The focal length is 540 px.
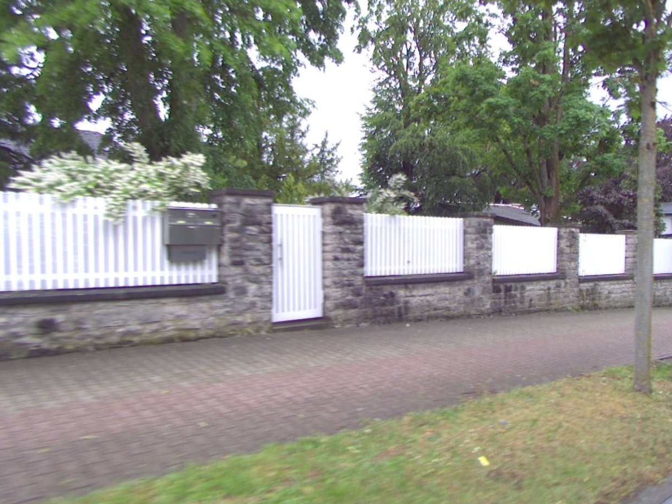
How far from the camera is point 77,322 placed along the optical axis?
6363 mm

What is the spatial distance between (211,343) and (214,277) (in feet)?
3.38

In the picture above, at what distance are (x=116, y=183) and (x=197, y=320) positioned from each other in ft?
6.44

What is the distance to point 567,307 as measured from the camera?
12.8 m

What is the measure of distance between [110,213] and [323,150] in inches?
718

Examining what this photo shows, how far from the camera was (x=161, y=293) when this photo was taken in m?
6.92

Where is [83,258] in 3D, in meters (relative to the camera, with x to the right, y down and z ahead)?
(-2.99, 0.08, 6.62)

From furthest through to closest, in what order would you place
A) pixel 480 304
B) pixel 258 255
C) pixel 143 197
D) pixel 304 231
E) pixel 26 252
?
pixel 480 304 → pixel 304 231 → pixel 258 255 → pixel 143 197 → pixel 26 252

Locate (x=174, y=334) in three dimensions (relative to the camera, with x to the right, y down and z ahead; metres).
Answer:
(-2.07, 1.03, 7.06)

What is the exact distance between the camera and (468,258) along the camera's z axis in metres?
10.9

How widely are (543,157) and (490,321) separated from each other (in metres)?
10.8

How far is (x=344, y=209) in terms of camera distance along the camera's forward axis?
8709 mm

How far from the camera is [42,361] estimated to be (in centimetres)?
585

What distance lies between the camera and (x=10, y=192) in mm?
6178

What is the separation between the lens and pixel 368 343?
7374 millimetres

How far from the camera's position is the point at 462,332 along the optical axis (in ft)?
28.6

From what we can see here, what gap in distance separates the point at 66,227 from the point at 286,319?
3362 mm

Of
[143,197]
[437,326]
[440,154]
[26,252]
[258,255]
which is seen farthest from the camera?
[440,154]

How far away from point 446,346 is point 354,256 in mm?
2212

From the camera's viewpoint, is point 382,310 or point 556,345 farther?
point 382,310

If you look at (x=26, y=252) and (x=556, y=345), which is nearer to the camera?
(x=26, y=252)

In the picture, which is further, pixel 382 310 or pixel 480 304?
pixel 480 304

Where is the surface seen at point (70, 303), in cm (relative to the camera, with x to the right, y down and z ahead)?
(-299, 56, 631)
